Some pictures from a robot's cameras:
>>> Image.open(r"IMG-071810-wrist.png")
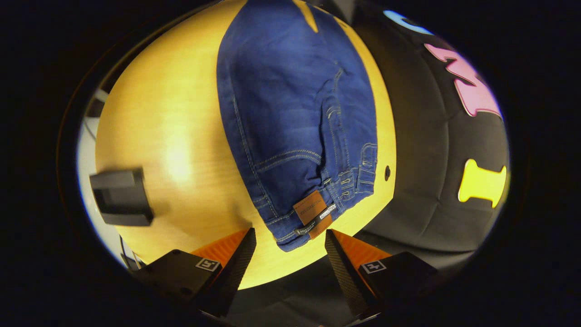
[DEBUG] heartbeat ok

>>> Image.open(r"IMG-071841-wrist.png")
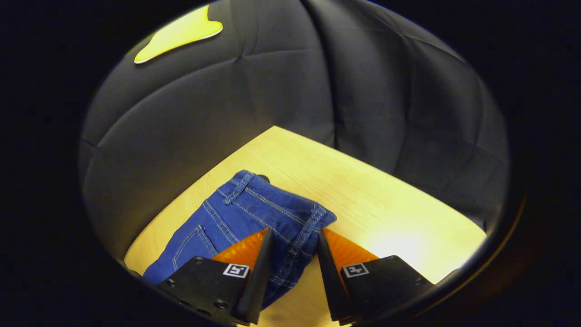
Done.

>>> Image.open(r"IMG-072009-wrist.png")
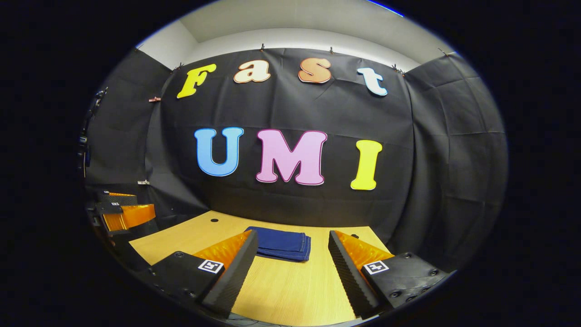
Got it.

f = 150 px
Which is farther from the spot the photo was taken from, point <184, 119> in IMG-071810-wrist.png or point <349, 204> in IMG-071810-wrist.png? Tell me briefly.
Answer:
point <349, 204> in IMG-071810-wrist.png
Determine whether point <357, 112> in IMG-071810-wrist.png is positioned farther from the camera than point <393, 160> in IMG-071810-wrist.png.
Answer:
Nope.
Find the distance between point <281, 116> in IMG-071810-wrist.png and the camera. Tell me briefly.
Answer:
Depth: 14.3 cm.
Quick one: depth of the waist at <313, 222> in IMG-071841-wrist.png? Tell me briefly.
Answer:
Roughly 14.8 cm.
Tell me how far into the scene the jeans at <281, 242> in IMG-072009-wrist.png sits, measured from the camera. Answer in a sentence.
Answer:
It's 61.1 cm away.
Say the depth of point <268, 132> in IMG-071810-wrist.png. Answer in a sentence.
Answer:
That's 13.6 cm.
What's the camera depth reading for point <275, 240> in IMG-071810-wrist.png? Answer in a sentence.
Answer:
It's roughly 16.2 cm from the lens.
